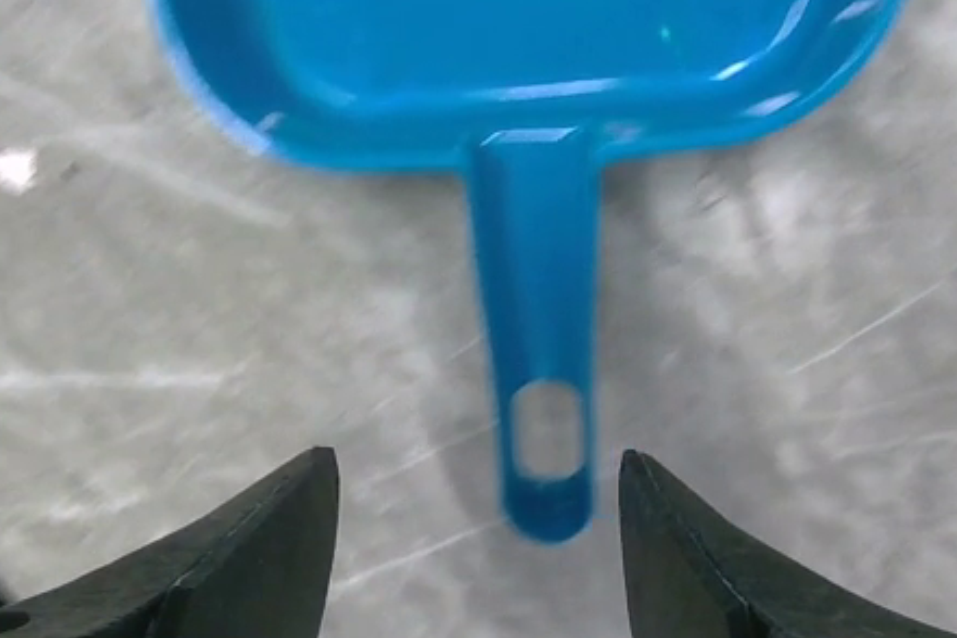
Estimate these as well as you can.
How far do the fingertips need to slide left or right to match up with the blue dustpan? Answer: Right by 0.7 cm
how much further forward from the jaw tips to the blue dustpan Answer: ~6.2 cm
